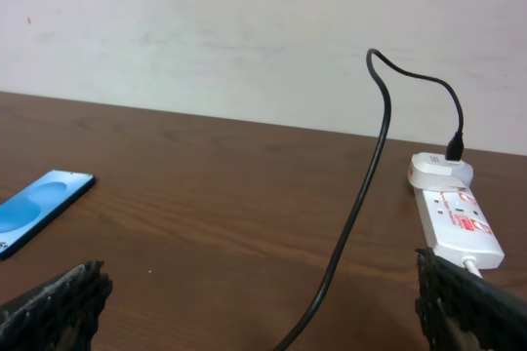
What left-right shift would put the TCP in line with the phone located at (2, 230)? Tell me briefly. About 10.8 inches to the left.
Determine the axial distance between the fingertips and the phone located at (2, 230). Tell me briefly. 8.2 inches more.
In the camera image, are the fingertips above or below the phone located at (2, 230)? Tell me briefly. The fingertips appear below the phone located at (2, 230) in the camera image.
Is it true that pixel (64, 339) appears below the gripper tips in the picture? Yes.
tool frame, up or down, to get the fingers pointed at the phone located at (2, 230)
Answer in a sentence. It's down in the gripper's frame.
